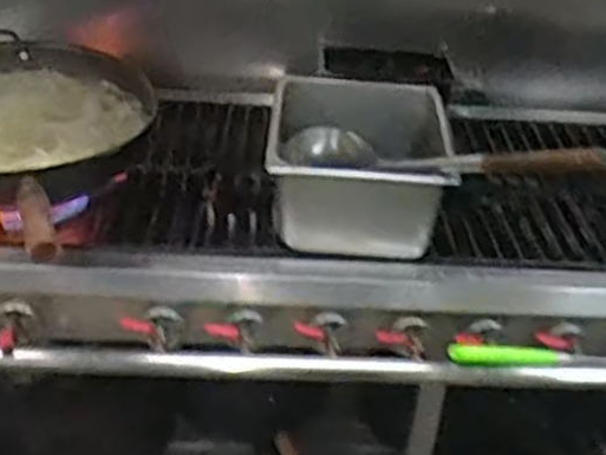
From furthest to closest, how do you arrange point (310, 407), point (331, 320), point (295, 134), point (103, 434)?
1. point (310, 407)
2. point (103, 434)
3. point (295, 134)
4. point (331, 320)

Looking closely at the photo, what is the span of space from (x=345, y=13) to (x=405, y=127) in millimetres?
407

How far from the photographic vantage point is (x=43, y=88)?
1411mm

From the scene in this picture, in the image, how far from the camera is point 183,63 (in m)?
1.665

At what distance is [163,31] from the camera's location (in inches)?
64.67

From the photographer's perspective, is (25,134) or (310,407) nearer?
(25,134)

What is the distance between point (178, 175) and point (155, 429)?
19.89 inches

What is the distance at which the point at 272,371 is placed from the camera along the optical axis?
3.799 ft

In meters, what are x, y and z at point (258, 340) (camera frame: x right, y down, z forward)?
(-0.061, 0.154, 1.171)

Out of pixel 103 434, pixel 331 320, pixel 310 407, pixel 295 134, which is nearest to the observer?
pixel 331 320

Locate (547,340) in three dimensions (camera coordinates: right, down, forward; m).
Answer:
(0.341, 0.158, 1.189)

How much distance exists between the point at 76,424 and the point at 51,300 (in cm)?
40.0

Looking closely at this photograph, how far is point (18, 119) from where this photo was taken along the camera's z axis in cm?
130.7

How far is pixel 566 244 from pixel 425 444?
0.426 metres

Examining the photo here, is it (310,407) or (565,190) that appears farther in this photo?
(310,407)

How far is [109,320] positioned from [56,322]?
74mm

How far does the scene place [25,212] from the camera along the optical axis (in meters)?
1.055

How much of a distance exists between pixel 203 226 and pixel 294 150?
0.619ft

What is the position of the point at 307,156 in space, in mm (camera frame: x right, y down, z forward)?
(8, -111, 1356)

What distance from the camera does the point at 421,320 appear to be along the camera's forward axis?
1206 mm

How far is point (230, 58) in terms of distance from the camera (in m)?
1.659

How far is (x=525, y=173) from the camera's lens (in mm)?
1385
